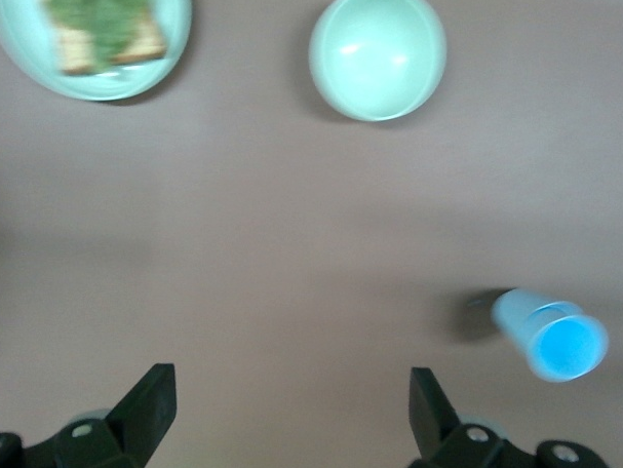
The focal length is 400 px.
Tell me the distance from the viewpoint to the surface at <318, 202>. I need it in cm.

about 50.5 cm

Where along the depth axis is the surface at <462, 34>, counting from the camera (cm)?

about 47.4 cm

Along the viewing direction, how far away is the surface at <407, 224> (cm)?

about 51.6 cm

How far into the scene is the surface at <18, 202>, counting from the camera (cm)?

about 48.8 cm

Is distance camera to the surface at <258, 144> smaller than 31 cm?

nope

